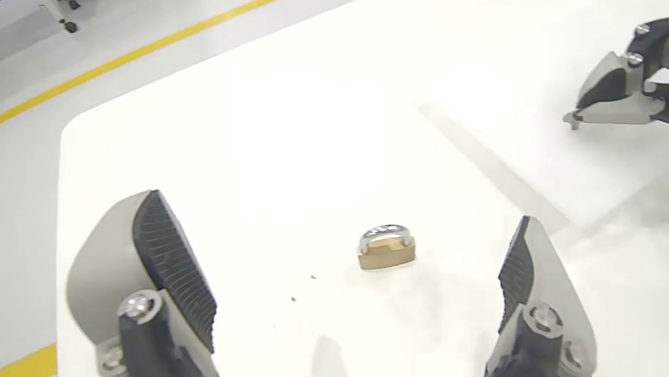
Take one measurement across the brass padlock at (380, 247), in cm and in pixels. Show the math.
Real size ≈ 4.0 cm
Endpoints: (358, 252), (414, 240)
Apparent size = √((414 - 358)² + (252 - 240)²) = 57 px
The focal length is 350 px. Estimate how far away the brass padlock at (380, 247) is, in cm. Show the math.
Distance from the camera = focal length × real size / apparent size = 350 × 4.0 / 57 = 24.6 cm
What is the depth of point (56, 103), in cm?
183.0
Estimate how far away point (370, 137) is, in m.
0.348
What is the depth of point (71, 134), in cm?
41.0
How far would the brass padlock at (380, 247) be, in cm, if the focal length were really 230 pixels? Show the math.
Distance from the camera = focal length × real size / apparent size = 230 × 4.0 / 57 = 16.1 cm
